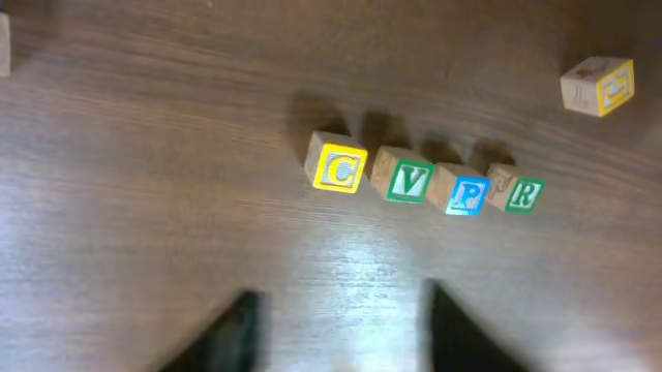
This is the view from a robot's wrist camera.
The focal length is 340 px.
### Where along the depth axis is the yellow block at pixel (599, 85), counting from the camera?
Approximately 238 mm

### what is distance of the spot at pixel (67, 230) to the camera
Approximately 212 mm

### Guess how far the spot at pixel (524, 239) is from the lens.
Approximately 327 mm

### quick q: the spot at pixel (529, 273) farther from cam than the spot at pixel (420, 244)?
Yep

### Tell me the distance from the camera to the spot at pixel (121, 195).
Approximately 212 mm

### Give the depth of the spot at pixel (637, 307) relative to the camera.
Approximately 436 mm

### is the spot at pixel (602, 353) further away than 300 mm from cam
Yep

